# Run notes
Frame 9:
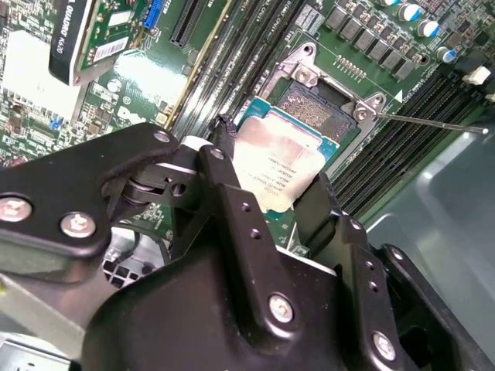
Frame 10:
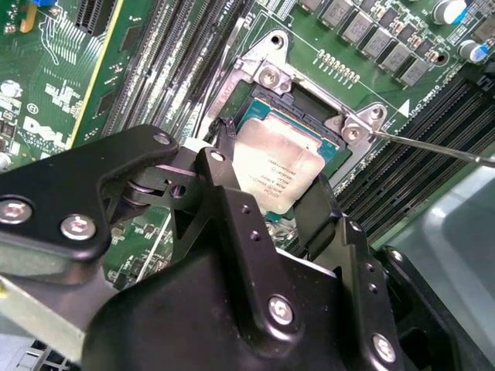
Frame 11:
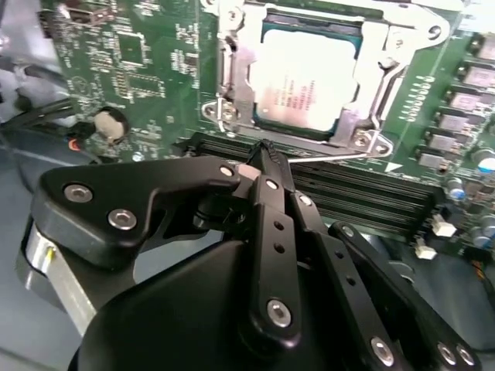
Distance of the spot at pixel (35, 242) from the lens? The range from the camera to the spot at pixel (35, 242) is 7.5 cm.
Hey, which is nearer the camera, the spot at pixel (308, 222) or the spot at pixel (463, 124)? Of the spot at pixel (308, 222) and the spot at pixel (463, 124), nearest the camera position is the spot at pixel (308, 222).
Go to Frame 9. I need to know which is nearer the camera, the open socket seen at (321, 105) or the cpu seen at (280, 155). Between the open socket seen at (321, 105) and the cpu seen at (280, 155), the one closer to the camera is the cpu.
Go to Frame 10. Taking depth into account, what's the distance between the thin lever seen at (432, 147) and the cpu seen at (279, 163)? In the real scene, the thin lever seen at (432, 147) and the cpu seen at (279, 163) are separated by 6.2 cm, point to point.
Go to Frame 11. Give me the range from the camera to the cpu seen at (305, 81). Relative to the camera, the cpu seen at (305, 81) sits at a depth of 14.0 cm.
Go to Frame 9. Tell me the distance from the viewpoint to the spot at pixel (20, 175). The spot at pixel (20, 175) is at a depth of 6.6 cm.
